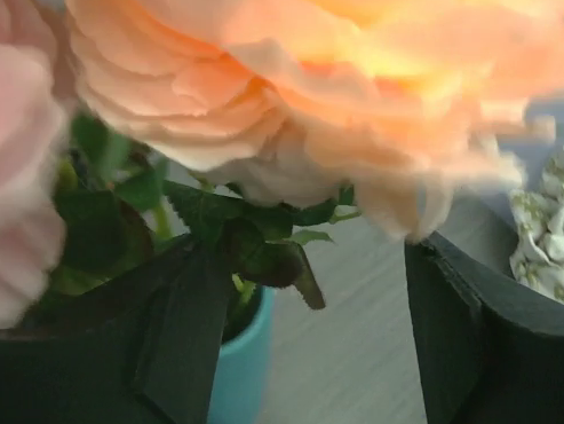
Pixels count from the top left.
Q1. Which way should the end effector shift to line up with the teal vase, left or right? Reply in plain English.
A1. That's left.

